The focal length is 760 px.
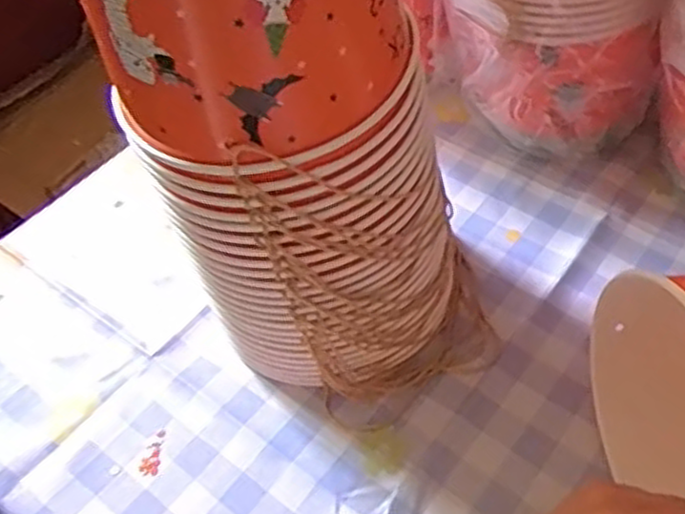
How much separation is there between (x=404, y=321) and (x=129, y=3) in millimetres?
262

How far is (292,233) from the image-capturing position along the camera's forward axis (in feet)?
1.306

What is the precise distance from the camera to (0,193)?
3.596 feet

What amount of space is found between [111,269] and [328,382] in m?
0.227

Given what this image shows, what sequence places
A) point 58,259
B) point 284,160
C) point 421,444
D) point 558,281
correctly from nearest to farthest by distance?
point 284,160
point 421,444
point 558,281
point 58,259

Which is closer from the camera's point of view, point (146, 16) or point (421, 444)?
point (146, 16)

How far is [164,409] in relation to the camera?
539 mm

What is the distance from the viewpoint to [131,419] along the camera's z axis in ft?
1.767

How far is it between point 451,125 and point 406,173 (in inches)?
10.08

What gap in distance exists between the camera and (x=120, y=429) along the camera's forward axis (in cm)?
53.5

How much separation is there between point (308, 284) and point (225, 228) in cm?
5.8

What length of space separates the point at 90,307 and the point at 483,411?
0.299m

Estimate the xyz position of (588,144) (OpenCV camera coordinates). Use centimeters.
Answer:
(18.9, -8.6, 56.5)

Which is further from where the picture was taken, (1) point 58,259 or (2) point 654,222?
(1) point 58,259

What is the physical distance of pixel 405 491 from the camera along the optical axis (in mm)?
469

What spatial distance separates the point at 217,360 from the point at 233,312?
0.091 m

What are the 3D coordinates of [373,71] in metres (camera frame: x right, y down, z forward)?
(0.015, -0.089, 0.360)

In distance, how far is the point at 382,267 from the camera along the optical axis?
441 mm

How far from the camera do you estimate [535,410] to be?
18.94 inches

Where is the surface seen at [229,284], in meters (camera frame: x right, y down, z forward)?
(-0.061, 0.014, 0.446)

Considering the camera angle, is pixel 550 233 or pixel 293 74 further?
pixel 550 233

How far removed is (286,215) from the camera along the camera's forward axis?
38.7 cm

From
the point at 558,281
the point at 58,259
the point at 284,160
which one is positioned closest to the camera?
the point at 284,160
